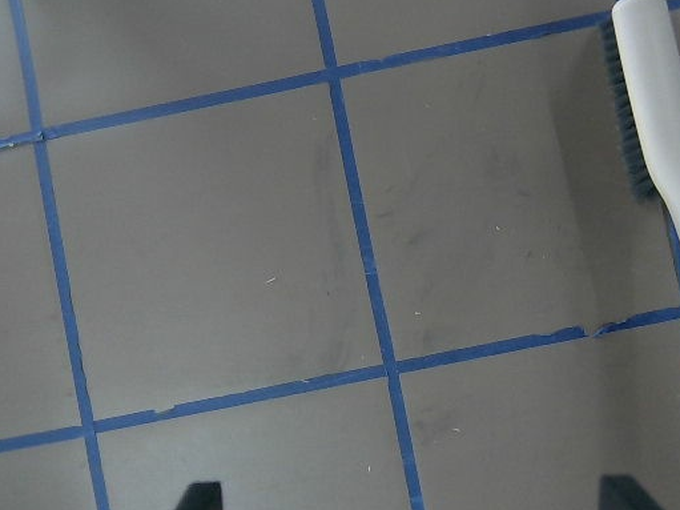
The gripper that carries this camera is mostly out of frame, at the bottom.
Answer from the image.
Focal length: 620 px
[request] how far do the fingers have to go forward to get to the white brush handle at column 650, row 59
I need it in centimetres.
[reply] Only counting the approach direction, the white brush handle at column 650, row 59 is forward of the fingertip plane by 29.3 cm.
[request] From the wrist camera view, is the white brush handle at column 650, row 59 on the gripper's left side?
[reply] no
